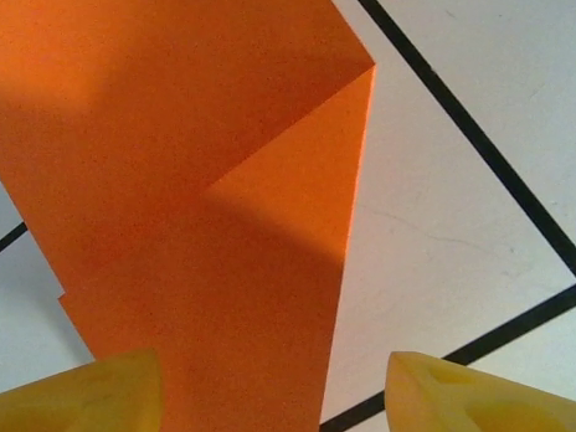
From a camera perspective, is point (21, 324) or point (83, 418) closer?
point (83, 418)

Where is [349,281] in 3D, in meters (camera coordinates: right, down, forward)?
(0.015, 0.016, 0.124)

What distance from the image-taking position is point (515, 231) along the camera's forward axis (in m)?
0.11

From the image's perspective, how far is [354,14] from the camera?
132mm

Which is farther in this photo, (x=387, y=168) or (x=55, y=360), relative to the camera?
(x=55, y=360)

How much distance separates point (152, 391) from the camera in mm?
88

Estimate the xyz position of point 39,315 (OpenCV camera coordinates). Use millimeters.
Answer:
(-81, 32, 156)

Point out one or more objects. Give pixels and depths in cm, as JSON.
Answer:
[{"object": "sheet", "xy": [143, 107], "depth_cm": 10.0}]

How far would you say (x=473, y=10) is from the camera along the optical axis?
12.1 cm

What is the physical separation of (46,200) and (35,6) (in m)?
0.04

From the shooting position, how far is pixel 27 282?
0.522 feet

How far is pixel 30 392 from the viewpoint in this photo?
0.07m

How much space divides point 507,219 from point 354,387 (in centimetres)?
5.3

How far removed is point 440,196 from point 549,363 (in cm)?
4.2

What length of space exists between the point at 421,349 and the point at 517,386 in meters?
0.04

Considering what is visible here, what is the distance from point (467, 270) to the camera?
0.12m

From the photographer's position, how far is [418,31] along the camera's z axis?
4.94 inches

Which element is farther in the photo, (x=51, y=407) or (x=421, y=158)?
(x=421, y=158)
